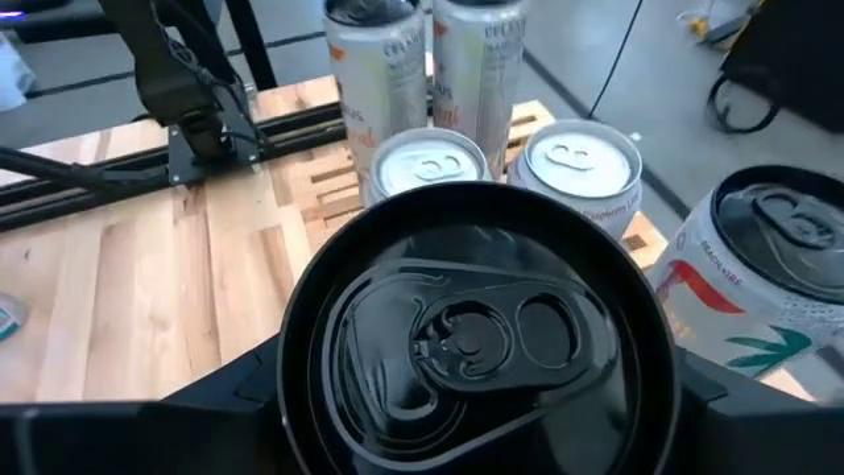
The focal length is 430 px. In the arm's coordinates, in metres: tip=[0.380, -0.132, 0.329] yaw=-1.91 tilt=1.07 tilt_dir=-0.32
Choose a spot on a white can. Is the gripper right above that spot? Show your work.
White can: at (773, 285)
Going straight down, the gripper lands at: (459, 312)
Gap right in the picture ≈ 0.091 m
Gap up in the picture ≈ 0.012 m
Picture right, in the arm's axes = (cos(yaw), sin(yaw)) = (cos(-1.91), sin(-1.91)) = (-0.333, -0.943)
Picture up, in the arm's axes = (-sin(yaw), cos(yaw)) = (0.943, -0.333)
Move = gap right * picture right + gap up * picture up = 0.091 * (-0.333, -0.943) + 0.012 * (0.943, -0.333) = (-0.019, -0.090) m
Goal = tip + move = (0.380, -0.132) + (-0.019, -0.090) = (0.361, -0.222) m
Distance to move = sqrt((-0.019)^2 + (-0.090)^2) = 0.092 m
Lined up (within 0.02 m)? 0.092 >= 0.02, so no
